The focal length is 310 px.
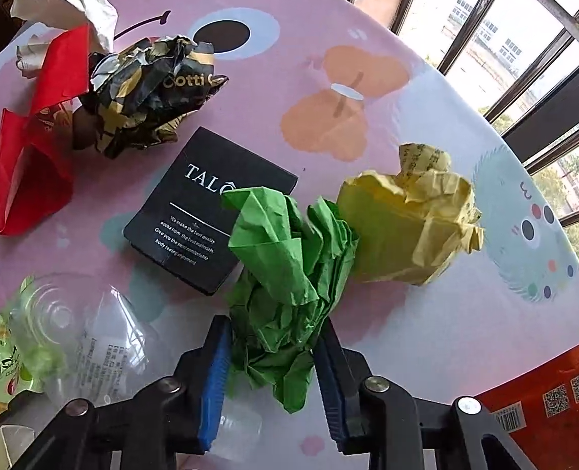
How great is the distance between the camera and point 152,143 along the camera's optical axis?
153 millimetres

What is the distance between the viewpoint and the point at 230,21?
0.656 feet

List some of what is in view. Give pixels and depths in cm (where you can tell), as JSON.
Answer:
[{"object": "pouch", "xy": [561, 410]}, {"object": "crumpled green paper", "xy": [287, 258], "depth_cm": 9.5}, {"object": "black card", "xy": [201, 207], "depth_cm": 14.6}, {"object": "yellow paper ball", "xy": [404, 228], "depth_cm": 10.9}, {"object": "pastel cartoon cloth", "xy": [434, 349], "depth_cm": 14.4}]

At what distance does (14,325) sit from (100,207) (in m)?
0.09

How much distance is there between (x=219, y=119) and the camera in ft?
0.56

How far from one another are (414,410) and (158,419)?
0.06 meters

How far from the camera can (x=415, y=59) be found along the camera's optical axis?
0.20 metres

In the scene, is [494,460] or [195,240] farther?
[195,240]

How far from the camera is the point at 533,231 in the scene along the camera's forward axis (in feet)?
0.56

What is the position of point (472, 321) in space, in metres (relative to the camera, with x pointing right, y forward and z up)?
(0.104, 0.150, -0.047)

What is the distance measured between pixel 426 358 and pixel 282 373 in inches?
3.14

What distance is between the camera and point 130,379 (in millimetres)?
108

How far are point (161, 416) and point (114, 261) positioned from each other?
0.11 metres

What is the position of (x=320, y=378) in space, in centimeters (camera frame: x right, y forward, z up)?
(1.1, 9.6, -4.8)

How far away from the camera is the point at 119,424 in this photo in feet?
0.20

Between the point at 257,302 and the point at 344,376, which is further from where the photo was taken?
the point at 257,302

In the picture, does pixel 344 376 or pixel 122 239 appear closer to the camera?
pixel 344 376

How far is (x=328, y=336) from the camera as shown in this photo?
10.3cm
